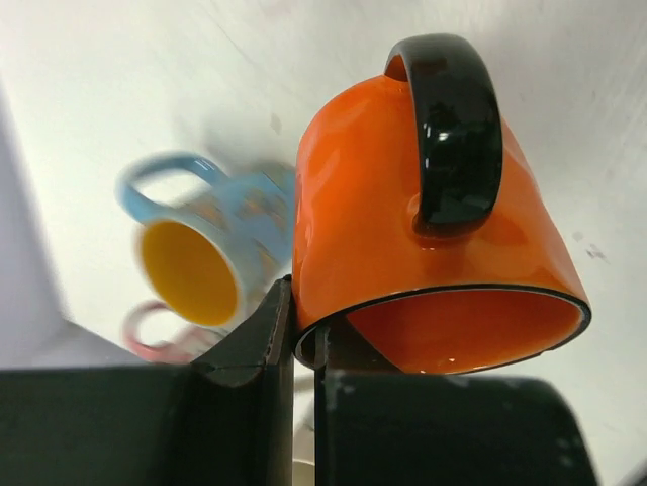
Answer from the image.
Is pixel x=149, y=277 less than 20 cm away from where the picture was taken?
No
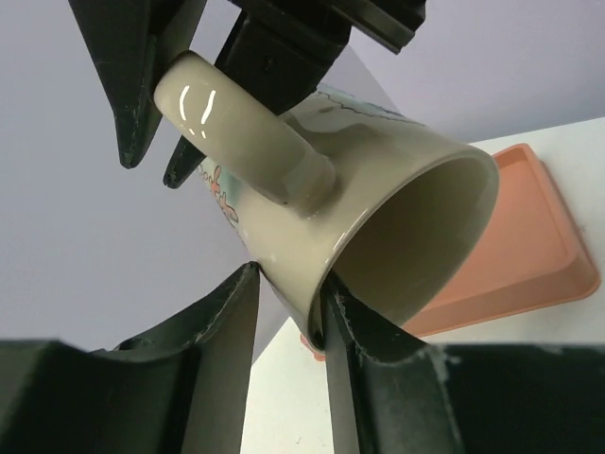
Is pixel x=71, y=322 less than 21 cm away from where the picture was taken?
No
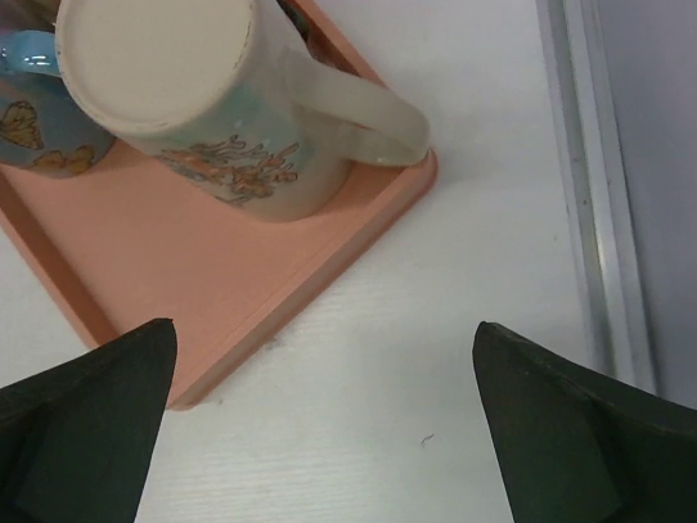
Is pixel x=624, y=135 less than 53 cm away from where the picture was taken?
Yes
